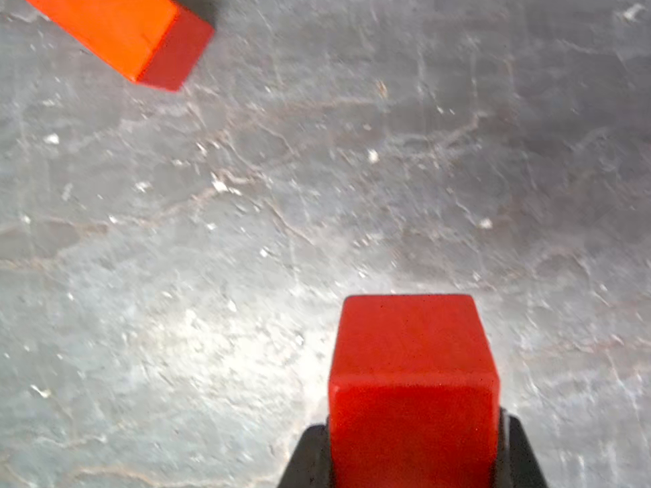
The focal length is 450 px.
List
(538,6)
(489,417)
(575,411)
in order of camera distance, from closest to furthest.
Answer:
(489,417), (538,6), (575,411)

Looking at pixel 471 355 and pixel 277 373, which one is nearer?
pixel 471 355

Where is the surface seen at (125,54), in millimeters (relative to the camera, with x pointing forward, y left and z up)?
(162, 67, 61)

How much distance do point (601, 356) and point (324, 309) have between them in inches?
4.66

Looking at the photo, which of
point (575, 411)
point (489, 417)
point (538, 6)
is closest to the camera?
point (489, 417)

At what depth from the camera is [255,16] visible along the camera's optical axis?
18.1cm

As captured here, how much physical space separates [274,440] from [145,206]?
10.9 cm

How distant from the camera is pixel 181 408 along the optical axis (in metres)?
0.215

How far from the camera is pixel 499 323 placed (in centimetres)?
18.4

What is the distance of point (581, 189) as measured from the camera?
169 millimetres

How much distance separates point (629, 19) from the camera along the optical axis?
15.5 centimetres

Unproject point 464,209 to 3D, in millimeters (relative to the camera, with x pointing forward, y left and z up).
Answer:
(178, -58, 14)

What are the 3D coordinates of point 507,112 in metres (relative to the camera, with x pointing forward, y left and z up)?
(0.169, -0.073, 0.049)

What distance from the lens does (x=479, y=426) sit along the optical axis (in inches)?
2.95

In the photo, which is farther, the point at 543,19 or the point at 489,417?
the point at 543,19

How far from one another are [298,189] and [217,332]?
0.223 ft

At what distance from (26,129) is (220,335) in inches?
4.47

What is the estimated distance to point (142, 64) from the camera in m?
0.162

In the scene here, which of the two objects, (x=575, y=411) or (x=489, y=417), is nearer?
(x=489, y=417)

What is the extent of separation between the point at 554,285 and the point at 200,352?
0.502 feet

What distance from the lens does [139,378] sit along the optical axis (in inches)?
8.49

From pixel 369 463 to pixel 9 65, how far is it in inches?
8.32

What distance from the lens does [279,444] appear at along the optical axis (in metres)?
0.210
